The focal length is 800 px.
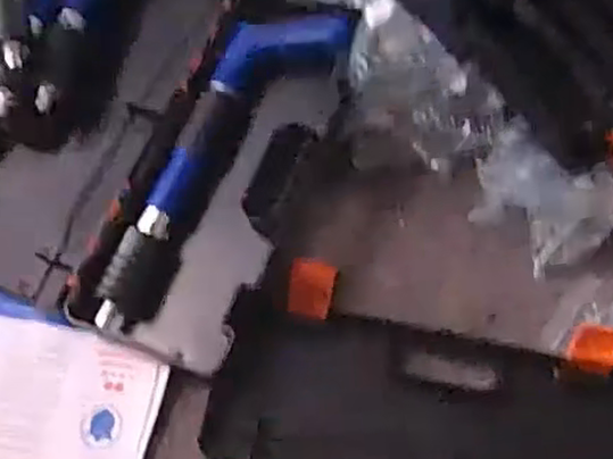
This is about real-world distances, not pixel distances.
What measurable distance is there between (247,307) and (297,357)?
5.6 cm

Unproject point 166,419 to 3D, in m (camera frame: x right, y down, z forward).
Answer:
(-0.107, 0.146, 0.614)

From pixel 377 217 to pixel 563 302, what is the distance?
0.177 m

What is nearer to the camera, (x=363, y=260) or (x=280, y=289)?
(x=280, y=289)

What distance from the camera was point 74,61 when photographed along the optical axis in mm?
701

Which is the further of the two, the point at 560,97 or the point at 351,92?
the point at 351,92

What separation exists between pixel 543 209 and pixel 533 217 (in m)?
0.011

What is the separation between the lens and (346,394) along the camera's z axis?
60.4cm

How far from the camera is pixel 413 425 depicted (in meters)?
0.595

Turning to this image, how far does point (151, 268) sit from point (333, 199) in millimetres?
171

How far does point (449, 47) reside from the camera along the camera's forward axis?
2.310ft

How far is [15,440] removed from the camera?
2.012 feet

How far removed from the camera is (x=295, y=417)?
0.598 m

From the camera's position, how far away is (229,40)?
2.341ft

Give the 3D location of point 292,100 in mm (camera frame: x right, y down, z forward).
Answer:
(-12, -112, 694)

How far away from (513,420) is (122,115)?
0.418 metres

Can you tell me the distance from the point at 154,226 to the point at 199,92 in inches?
5.08

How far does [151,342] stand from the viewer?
63.1cm

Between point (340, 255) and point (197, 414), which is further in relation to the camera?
point (340, 255)

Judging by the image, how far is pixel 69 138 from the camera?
2.279 ft

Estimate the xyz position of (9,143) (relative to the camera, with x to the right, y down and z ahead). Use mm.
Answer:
(-255, -74, 691)
